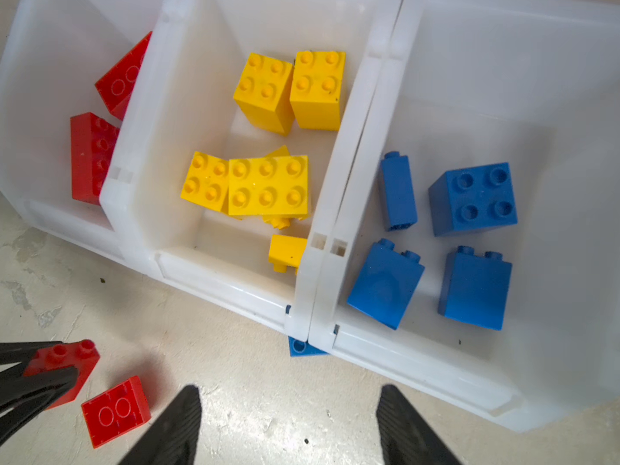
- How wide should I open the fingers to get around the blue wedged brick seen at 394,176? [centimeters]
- 1.8 cm.
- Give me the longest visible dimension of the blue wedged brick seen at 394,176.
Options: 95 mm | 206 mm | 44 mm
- 44 mm
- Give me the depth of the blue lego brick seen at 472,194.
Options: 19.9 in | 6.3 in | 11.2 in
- 6.3 in
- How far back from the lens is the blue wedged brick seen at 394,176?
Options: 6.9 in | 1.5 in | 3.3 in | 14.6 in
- 6.9 in
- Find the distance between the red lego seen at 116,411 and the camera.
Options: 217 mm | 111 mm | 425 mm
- 217 mm
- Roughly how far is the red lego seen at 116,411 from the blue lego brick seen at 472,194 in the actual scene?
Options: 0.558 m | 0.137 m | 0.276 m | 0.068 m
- 0.276 m
